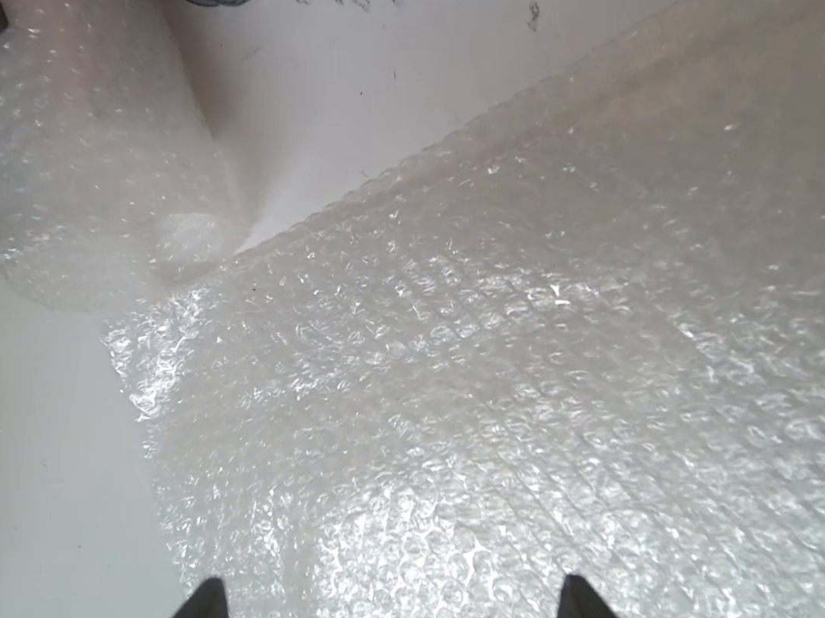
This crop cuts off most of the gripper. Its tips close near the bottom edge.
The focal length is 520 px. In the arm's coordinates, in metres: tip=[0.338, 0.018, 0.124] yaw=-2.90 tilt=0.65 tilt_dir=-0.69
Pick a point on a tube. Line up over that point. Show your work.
Tube: at (88, 127)
Going straight down, the gripper lands at: (503, 474)
Gap right in the picture ≈ -0.150 m
Gap up in the picture ≈ 0.123 m
Picture right, in the arm's axes = (cos(yaw), sin(yaw)) = (cos(-2.90), sin(-2.90)) = (-0.971, -0.239)
Picture up, in the arm's axes = (-sin(yaw), cos(yaw)) = (0.239, -0.971)
Move = gap right × picture right + gap up × picture up = -0.150 × (-0.971, -0.239) + 0.123 × (0.239, -0.971) = (0.175, -0.084) m
Target = tip + move = (0.338, 0.018) + (0.175, -0.084) = (0.513, -0.066) m
Distance to move = √(0.175² + (-0.084)²) = 0.194 m
Lined up before the move (within 0.02 m)? 0.194 ≥ 0.02, so no
